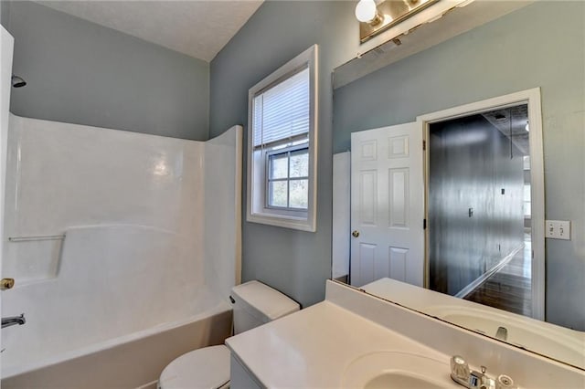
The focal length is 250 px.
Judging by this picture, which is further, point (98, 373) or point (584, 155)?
point (98, 373)

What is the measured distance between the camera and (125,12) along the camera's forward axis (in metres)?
1.89

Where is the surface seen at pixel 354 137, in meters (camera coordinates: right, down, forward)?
(0.29, -0.27, 1.14)

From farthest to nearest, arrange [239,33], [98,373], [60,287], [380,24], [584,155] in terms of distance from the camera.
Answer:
[239,33]
[60,287]
[98,373]
[380,24]
[584,155]

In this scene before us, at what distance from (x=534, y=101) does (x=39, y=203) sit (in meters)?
2.68

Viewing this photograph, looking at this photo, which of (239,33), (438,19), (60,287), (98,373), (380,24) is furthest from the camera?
(239,33)

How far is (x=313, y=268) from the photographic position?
1.33 m

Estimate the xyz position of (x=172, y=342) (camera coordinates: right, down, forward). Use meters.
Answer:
(-0.74, 0.92, 1.52)

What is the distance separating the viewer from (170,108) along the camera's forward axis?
238cm

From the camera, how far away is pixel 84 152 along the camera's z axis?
1.89 m

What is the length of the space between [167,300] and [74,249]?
80 cm

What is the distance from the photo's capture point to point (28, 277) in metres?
1.68

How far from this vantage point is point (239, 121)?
2.02 meters

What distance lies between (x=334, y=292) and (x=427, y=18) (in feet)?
3.77

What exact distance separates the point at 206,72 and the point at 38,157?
158 cm

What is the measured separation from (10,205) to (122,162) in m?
0.70

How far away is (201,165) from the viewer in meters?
2.40

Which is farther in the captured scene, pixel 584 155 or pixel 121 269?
pixel 121 269

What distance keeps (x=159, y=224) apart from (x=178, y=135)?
2.91 feet

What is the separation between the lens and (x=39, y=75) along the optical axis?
1837 millimetres

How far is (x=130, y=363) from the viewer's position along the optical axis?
1.39m

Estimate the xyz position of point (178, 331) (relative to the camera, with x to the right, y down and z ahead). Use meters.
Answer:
(-0.71, 0.85, 1.53)

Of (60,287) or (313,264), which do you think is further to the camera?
(60,287)
